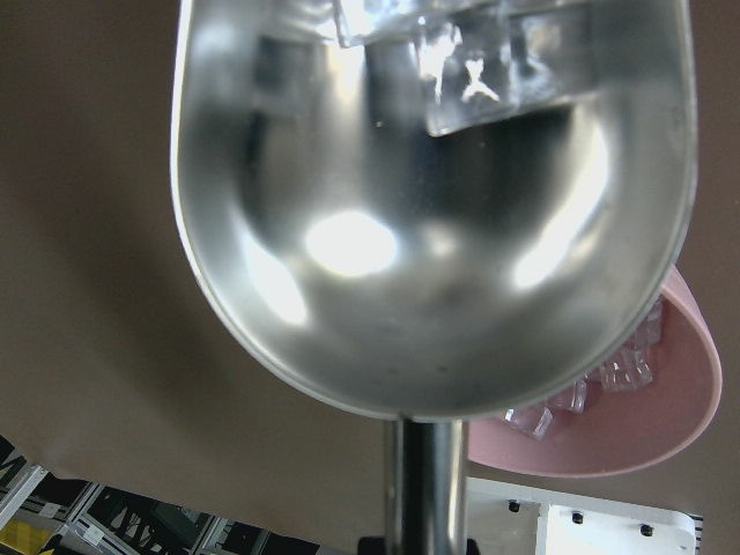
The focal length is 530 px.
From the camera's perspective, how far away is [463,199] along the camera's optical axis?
0.139 meters

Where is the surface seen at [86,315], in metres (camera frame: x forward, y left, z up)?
(0.619, 0.330, -0.046)

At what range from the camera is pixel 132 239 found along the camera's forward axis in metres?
0.492

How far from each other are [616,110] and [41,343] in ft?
2.582

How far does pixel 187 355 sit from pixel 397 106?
520 millimetres

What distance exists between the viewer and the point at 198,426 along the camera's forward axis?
71.3 cm

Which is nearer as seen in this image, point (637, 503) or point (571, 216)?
point (571, 216)

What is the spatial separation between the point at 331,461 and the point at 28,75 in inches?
19.33

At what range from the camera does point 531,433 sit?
352 millimetres

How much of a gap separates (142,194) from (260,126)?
1.150 ft

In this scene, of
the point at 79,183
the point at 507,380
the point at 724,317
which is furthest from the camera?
the point at 79,183

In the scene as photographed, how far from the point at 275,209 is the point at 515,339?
0.066 m

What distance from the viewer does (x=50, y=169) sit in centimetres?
46.6

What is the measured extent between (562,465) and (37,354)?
0.719 meters

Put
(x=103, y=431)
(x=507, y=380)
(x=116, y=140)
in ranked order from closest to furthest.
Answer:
(x=507, y=380) < (x=116, y=140) < (x=103, y=431)

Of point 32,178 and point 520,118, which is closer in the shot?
point 520,118

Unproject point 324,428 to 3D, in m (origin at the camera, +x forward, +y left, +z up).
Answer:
(0.590, 0.052, -0.169)

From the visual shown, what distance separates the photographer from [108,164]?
0.435 m

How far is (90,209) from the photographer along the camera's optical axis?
484 mm

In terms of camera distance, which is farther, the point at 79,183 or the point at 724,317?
the point at 79,183

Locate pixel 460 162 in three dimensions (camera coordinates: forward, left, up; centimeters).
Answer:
(14.0, -2.3, 3.0)

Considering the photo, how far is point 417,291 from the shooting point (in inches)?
5.24

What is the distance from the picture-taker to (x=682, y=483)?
452mm
